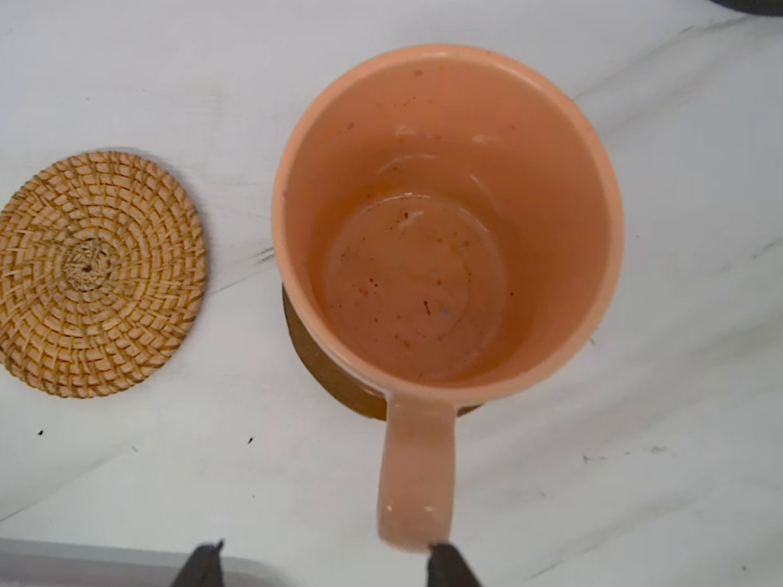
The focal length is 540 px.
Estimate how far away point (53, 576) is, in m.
0.223
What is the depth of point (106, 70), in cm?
27.5
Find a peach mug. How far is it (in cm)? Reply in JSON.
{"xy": [478, 220], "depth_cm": 22.0}
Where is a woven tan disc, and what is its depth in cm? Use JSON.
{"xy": [94, 250], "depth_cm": 25.0}
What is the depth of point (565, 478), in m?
0.217
